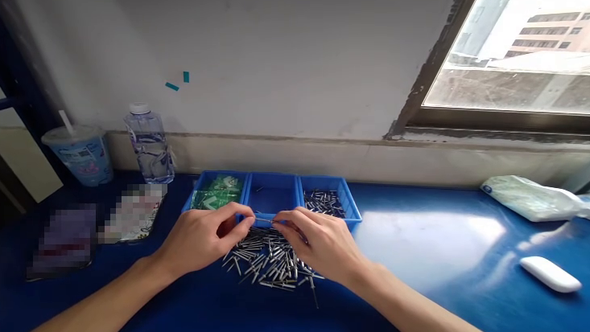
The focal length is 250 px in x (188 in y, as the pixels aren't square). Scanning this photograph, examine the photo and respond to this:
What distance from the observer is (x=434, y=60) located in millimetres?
447

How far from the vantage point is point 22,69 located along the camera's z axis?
0.366 m

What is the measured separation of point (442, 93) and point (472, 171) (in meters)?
0.268

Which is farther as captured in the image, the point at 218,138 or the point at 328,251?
the point at 218,138

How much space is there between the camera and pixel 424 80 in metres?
0.474

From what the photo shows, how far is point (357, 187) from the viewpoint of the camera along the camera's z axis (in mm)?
617

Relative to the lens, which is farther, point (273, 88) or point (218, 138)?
point (218, 138)

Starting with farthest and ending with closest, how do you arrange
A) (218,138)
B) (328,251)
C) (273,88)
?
(218,138) > (273,88) > (328,251)

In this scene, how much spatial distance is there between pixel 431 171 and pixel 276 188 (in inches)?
15.04

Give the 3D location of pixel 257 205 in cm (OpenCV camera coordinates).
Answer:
(-7.6, 10.1, 49.9)

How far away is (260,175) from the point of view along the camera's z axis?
1.713ft

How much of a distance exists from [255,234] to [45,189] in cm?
47.2

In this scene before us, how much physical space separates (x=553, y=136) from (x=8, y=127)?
115.6 cm

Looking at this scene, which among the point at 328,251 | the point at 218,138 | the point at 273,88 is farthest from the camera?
the point at 218,138

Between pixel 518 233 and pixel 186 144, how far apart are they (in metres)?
0.673

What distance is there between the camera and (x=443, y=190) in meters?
0.647

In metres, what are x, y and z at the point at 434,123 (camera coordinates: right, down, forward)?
(0.306, -0.127, 0.593)

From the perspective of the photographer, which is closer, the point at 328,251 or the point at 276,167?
the point at 328,251

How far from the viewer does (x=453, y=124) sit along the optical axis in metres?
0.608

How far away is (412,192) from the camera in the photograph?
2.032 feet

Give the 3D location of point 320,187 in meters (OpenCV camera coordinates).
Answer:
(0.049, 0.058, 0.542)

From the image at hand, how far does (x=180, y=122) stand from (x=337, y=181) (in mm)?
361

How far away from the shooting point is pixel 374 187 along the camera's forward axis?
624 millimetres
